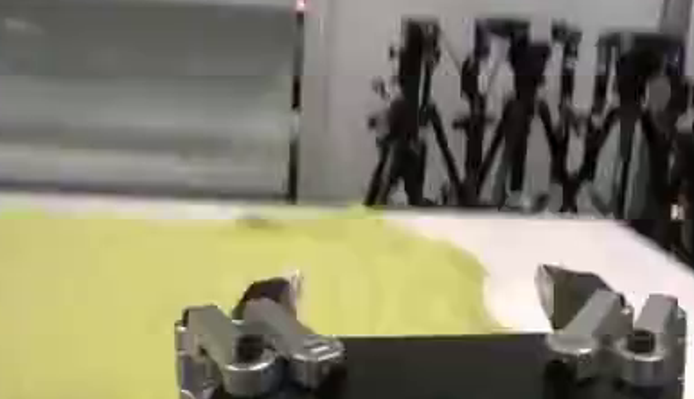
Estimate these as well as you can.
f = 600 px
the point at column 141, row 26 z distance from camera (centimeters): 151.3
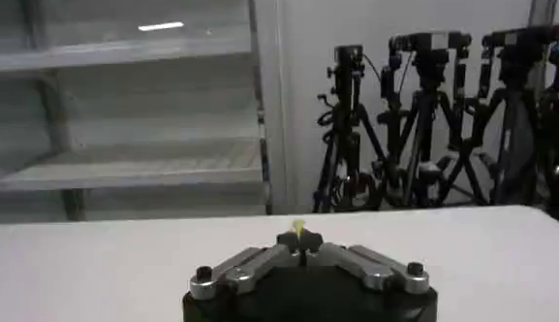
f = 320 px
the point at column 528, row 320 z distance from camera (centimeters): 27.8
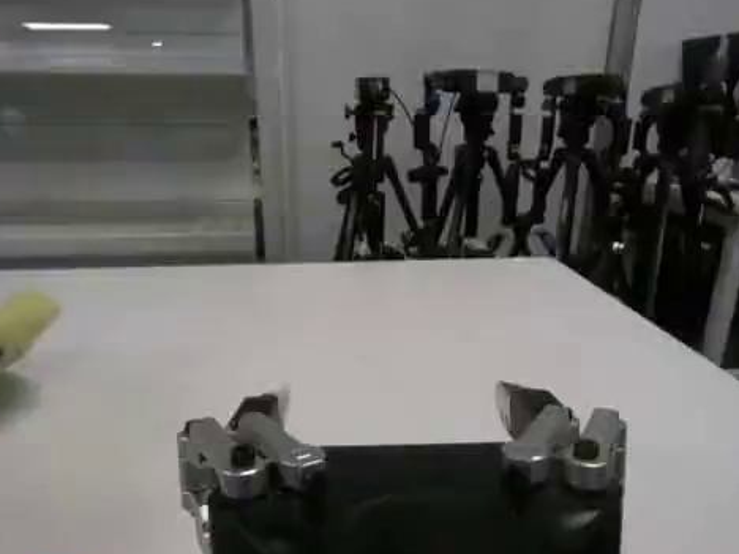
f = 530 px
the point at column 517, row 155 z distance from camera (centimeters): 139.6
